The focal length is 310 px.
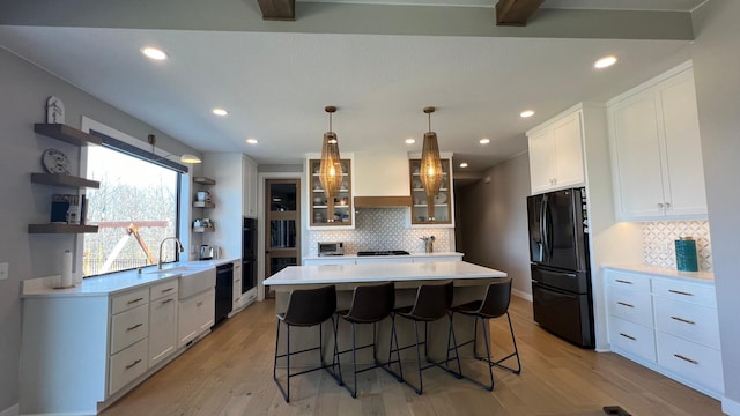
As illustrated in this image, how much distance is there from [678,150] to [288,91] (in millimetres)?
3446

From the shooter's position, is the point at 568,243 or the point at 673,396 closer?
the point at 673,396

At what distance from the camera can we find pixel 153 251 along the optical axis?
13.1 feet

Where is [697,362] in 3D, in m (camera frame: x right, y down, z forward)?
(2.51, 1.18, 2.41)

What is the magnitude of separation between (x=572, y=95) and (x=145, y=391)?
15.4ft

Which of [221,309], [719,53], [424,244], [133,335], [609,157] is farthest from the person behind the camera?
[424,244]

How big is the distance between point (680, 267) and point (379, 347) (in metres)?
2.78

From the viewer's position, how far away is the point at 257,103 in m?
3.15

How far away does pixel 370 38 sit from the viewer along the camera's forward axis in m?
2.12

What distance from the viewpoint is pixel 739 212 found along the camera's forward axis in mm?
2057

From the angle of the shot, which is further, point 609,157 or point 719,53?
point 609,157

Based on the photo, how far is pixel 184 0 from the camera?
2033 mm

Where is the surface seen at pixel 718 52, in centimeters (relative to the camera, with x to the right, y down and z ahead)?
(240, -107, 216)

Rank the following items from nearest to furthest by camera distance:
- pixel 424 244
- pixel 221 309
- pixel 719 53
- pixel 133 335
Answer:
pixel 719 53 < pixel 133 335 < pixel 221 309 < pixel 424 244

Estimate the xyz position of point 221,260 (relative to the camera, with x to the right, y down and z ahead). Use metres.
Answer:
(-2.21, 0.78, 4.67)

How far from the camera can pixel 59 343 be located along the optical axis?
2.29 meters

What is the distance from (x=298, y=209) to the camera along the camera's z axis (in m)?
6.09

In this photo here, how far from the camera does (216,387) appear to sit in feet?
8.60

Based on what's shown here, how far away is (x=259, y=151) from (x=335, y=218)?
5.40ft

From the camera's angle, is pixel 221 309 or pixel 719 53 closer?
pixel 719 53

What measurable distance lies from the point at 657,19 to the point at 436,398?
3229 millimetres

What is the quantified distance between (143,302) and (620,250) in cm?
463

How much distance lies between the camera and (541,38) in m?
2.18
